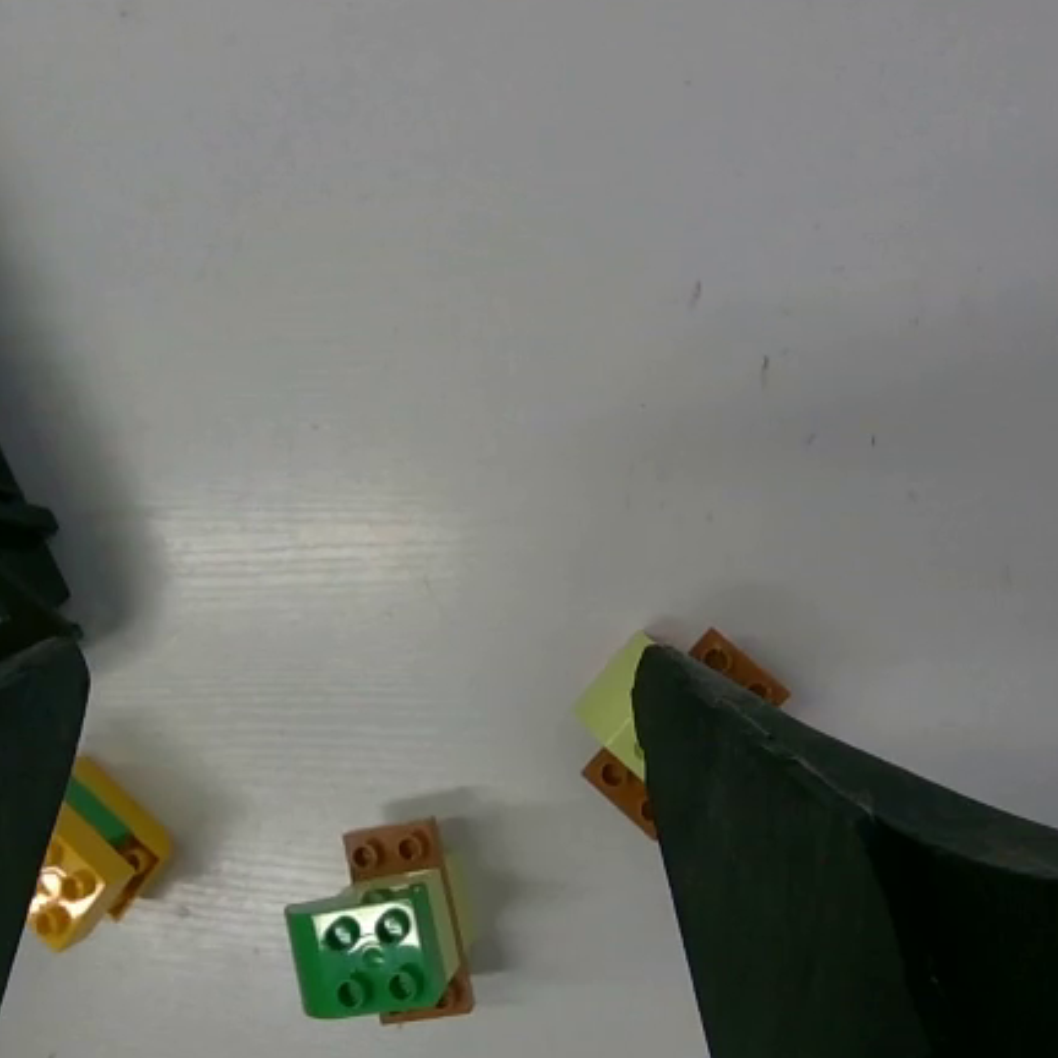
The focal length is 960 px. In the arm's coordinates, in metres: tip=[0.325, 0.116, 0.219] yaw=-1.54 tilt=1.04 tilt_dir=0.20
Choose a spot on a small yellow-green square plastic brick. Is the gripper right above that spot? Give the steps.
Small yellow-green square plastic brick: at (606, 699)
Spot straight below the gripper: (543, 673)
Offset right in the image ~ 0.026 m
Offset up in the image ~ -0.008 m
Image right, in the arm's axes = (cos(yaw), sin(yaw)) = (cos(-1.54), sin(-1.54)) = (0.031, -1.000)
Image up, in the arm's axes = (-sin(yaw), cos(yaw)) = (1.000, 0.031)
Move = offset right * image right + offset up * image up = 0.026 * (0.031, -1.000) + (-0.008) * (1.000, 0.031) = (-0.007, -0.026) m
New position = tip + move = (0.325, 0.116) + (-0.007, -0.026) = (0.318, 0.090) m
Length of the move = sqrt((-0.007)**2 + (-0.026)**2) = 0.027 m
Lined up (within 0.02 m)? 0.027 >= 0.02, so no
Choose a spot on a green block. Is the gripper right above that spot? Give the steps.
Green block: at (366, 944)
Spot straight below the gripper: (543, 673)
Offset right in the image ~ -0.047 m
Offset up in the image ~ -0.082 m
Image right, in the arm's axes = (cos(yaw), sin(yaw)) = (cos(-1.54), sin(-1.54)) = (0.031, -1.000)
Image up, in the arm's axes = (-sin(yaw), cos(yaw)) = (1.000, 0.031)
Move = offset right * image right + offset up * image up = -0.047 * (0.031, -1.000) + (-0.082) * (1.000, 0.031) = (-0.083, 0.044) m
New position = tip + move = (0.325, 0.116) + (-0.083, 0.044) = (0.242, 0.160) m
Length of the move = sqrt((-0.083)**2 + 0.044**2) = 0.094 m
Lined up (within 0.02 m)? 0.094 >= 0.02, so no
